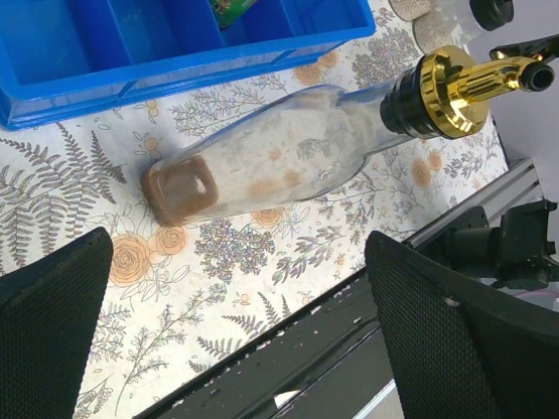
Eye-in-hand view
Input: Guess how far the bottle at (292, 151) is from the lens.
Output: About 215 mm
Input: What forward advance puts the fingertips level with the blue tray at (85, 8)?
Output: About 238 mm
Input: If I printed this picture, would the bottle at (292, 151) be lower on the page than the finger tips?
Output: No
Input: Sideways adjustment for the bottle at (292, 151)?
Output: 25 mm right
